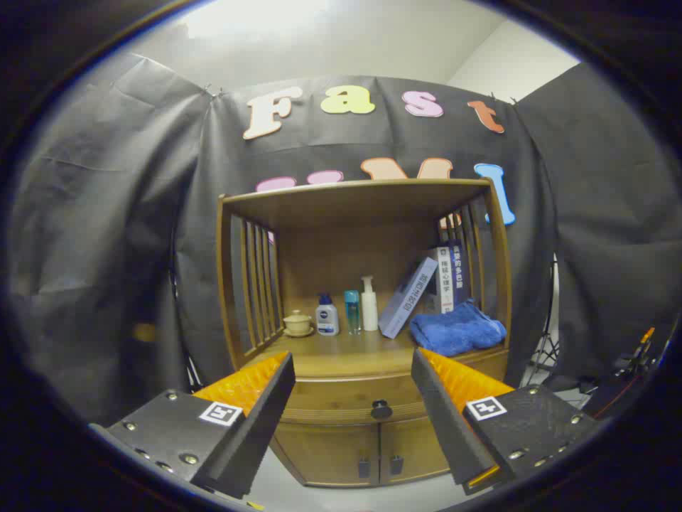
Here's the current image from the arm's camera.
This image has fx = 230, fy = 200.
In the real scene, the white pump bottle at 369,304 and the dark round knob at 381,409 are separated by 14 inches, point to point.
The camera's distance to the shelf roof at 355,202 comes out to 19 inches.
Taking depth into account, the spot at pixel 472,265 and the shelf roof at 355,202 are 13 inches apart.
Between the saucer at 302,334 and the folded blue towel at 456,331, the nearer to the camera turns out to be the folded blue towel.
